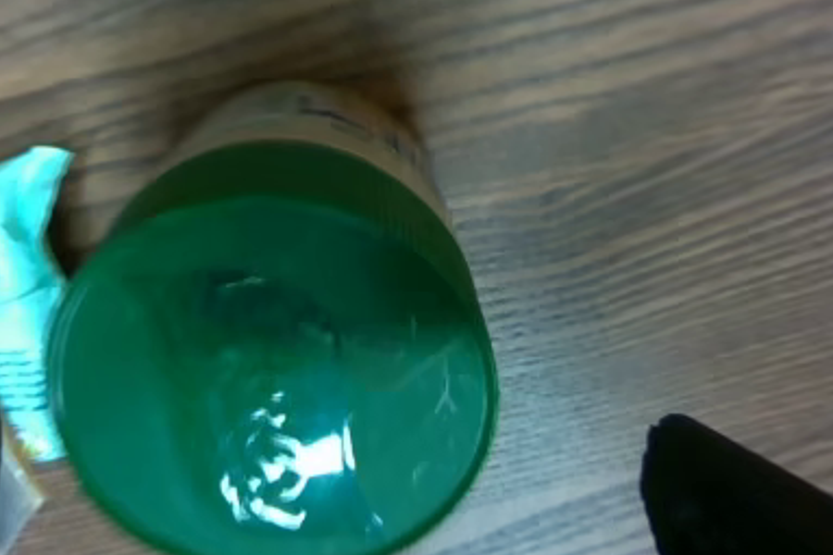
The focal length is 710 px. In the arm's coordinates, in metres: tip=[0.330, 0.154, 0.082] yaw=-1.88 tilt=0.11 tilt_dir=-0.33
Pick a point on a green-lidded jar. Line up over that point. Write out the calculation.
Green-lidded jar: pixel (275, 390)
Going straight down, the gripper lands at: (322, 441)
Offset right in the picture ≈ -0.006 m
Offset up in the picture ≈ 0.008 m
Picture right, in the arm's axes = (cos(yaw), sin(yaw)) = (cos(-1.88), sin(-1.88)) = (-0.304, -0.953)
Picture up, in the arm's axes = (-sin(yaw), cos(yaw)) = (0.953, -0.304)
Move = offset right × picture right + offset up × picture up = -0.006 × (-0.304, -0.953) + 0.008 × (0.953, -0.304) = (0.009, 0.003) m
Goal = tip + move = (0.330, 0.154) + (0.009, 0.003) = (0.339, 0.157) m
Distance to move = √(0.009² + 0.003²) = 0.009 m
Lined up before the move (within 0.02 m)? 0.009 < 0.02, so yes
